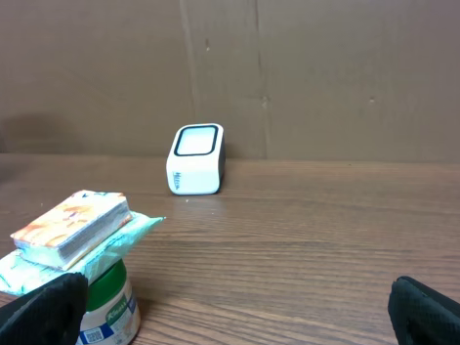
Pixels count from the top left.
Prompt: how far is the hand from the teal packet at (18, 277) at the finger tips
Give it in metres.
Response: 0.216 m

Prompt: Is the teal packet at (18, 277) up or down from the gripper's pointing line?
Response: down

